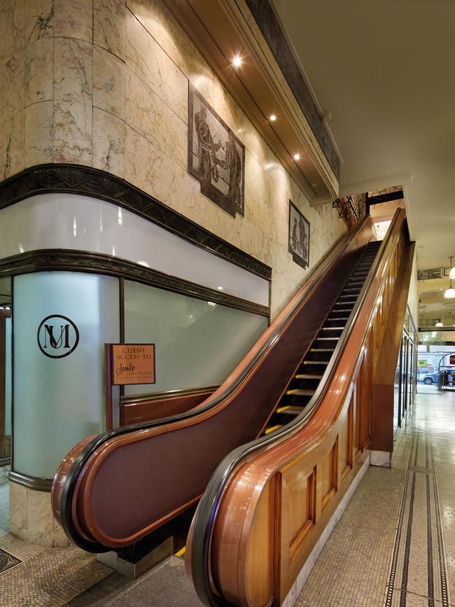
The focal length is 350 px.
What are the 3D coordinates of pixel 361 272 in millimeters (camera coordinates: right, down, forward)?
(2759, -634, 7141)

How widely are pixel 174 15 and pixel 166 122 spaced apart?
1013 millimetres

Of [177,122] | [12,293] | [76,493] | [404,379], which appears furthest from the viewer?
[404,379]

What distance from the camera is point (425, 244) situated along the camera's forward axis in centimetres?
1079

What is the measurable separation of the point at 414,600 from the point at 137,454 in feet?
5.04

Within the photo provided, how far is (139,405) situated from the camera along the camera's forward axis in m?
2.59

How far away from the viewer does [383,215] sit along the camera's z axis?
14188 mm

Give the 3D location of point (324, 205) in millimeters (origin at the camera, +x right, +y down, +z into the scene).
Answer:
(2106, -2129, 7535)

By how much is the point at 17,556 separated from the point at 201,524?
159 centimetres

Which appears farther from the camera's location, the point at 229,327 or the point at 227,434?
the point at 229,327

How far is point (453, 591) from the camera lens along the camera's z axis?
67.6 inches

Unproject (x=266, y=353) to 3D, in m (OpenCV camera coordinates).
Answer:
(0.39, 0.51, 3.48)

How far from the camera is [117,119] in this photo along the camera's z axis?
8.31 ft

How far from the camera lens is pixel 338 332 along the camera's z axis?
4.88 metres

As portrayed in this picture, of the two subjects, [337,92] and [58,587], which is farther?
[337,92]

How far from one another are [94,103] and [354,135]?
4.77 meters

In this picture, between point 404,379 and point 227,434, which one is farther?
point 404,379

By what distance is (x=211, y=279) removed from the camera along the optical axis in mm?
3615

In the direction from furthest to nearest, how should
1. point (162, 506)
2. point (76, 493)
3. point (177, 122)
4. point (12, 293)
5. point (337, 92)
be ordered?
point (337, 92) → point (177, 122) → point (12, 293) → point (162, 506) → point (76, 493)

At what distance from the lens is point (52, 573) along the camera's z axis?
191 centimetres

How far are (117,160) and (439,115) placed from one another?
16.6 ft

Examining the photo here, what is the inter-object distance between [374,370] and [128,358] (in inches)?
107

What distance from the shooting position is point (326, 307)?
5.47 meters
